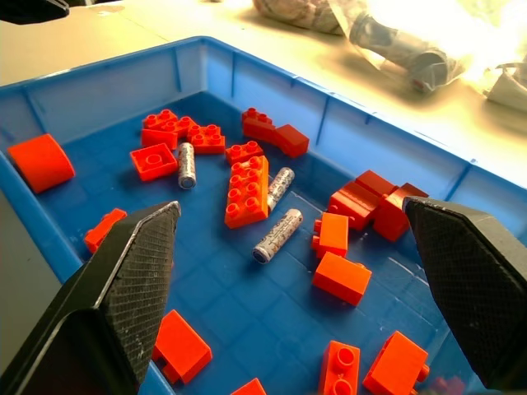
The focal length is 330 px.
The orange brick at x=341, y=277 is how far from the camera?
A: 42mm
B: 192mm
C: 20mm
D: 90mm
B
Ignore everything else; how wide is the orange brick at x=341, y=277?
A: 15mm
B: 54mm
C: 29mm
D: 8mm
C
